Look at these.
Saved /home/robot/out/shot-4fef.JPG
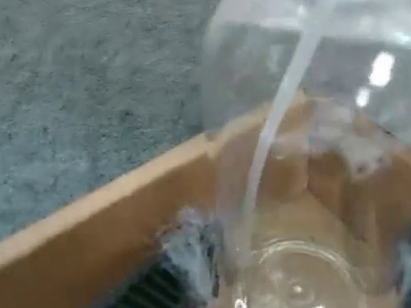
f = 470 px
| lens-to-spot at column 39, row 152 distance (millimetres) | 179 |
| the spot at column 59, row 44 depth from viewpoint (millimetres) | 223 |
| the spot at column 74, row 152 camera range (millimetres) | 178 |
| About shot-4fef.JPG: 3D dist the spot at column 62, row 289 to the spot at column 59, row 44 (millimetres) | 138 |
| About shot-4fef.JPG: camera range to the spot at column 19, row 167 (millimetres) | 176 |
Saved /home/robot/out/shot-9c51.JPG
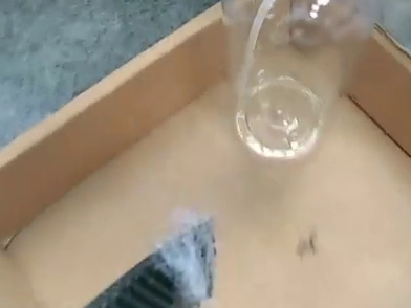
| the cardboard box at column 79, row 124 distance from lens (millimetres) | 161 |
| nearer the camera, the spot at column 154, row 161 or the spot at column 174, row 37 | spot at column 174, row 37 |
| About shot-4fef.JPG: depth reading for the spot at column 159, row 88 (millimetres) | 198 |
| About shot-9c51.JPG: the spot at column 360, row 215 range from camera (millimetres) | 174 |
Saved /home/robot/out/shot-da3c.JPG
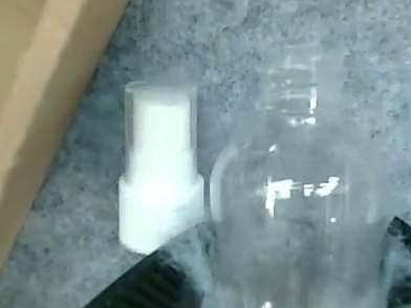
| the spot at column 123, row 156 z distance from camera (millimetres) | 134 |
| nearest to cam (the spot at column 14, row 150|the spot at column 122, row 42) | spot at column 14, row 150 |
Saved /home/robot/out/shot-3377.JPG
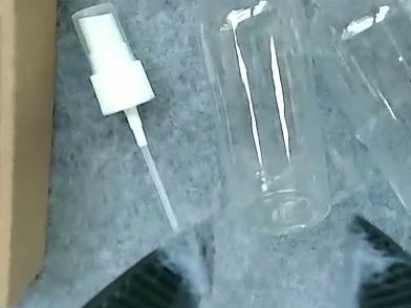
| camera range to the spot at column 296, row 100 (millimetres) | 203 |
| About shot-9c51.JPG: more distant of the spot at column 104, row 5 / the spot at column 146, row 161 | spot at column 104, row 5 |
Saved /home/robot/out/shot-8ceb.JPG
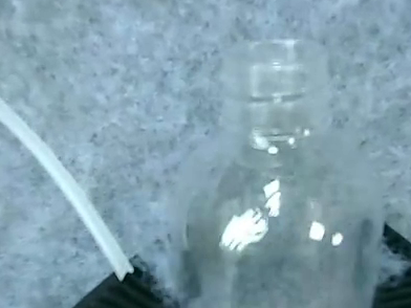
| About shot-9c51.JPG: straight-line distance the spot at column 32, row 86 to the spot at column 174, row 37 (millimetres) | 81 |
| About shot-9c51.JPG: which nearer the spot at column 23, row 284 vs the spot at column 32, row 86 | spot at column 23, row 284 |
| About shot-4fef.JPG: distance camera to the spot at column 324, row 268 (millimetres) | 136 |
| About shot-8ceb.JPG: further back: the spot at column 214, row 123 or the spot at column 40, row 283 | spot at column 40, row 283 |
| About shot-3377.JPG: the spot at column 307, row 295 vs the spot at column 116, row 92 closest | spot at column 116, row 92 |
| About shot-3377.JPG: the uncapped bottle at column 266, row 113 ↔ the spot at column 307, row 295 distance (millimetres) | 95 |
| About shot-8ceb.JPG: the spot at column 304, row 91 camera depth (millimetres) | 103 |
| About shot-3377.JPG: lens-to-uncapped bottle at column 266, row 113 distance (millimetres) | 207 |
